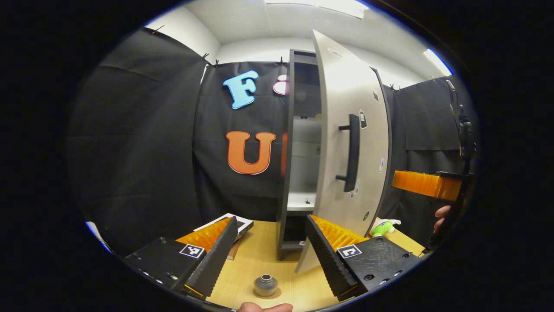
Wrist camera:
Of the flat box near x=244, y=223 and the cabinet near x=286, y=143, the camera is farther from the flat box.
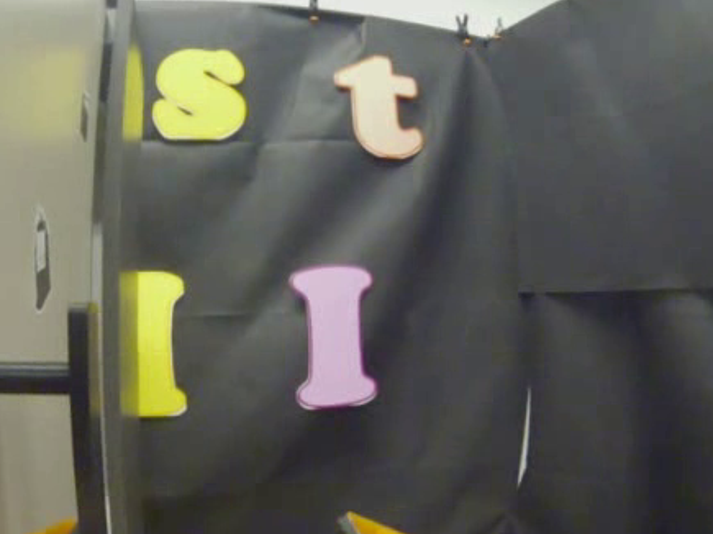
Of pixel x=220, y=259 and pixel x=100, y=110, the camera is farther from pixel x=220, y=259.
